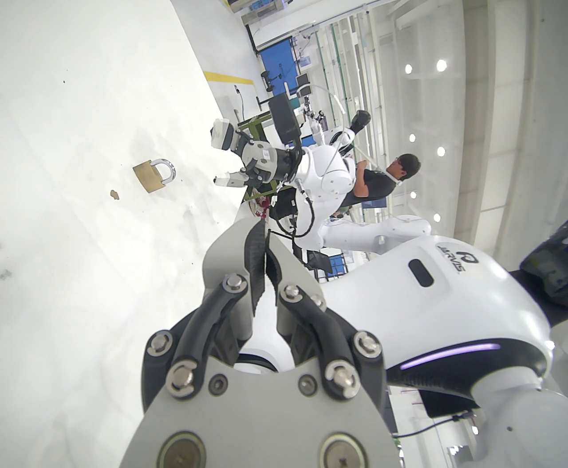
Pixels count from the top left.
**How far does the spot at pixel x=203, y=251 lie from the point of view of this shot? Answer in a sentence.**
From the lens, the spot at pixel x=203, y=251 is about 44.9cm away.

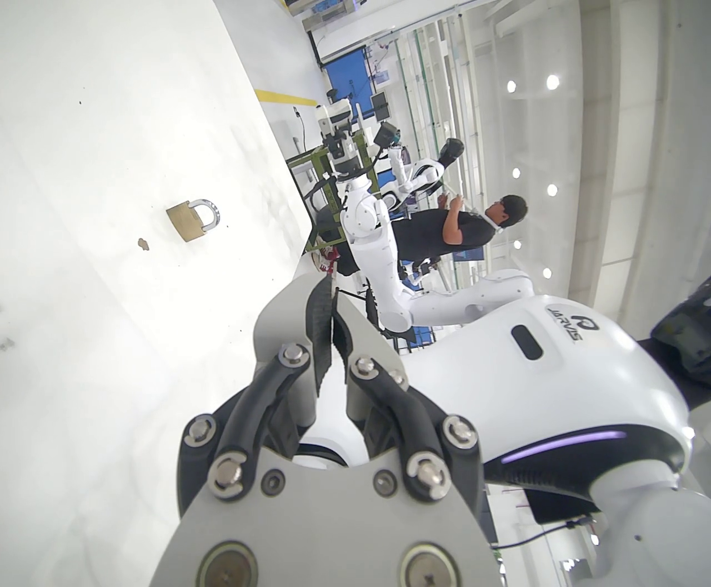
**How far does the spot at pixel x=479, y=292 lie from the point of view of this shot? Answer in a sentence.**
From the lens, the spot at pixel x=479, y=292 is about 61.0cm away.

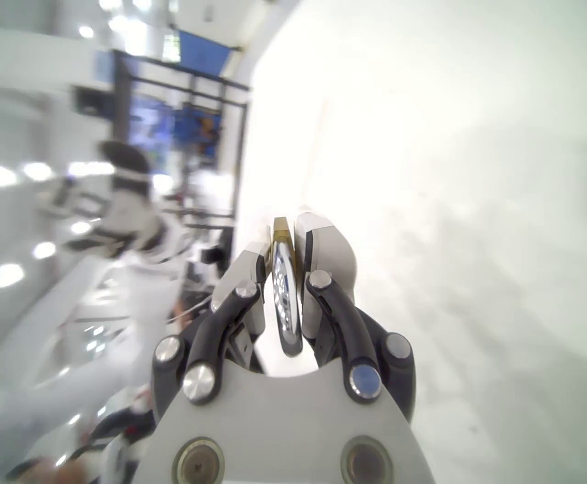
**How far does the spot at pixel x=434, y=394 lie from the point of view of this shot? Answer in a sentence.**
From the lens, the spot at pixel x=434, y=394 is about 12.6cm away.

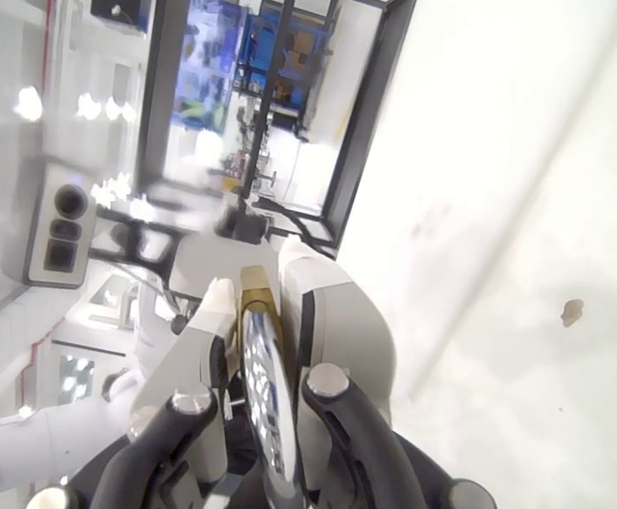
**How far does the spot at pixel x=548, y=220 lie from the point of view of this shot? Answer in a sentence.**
From the lens, the spot at pixel x=548, y=220 is about 23.8cm away.

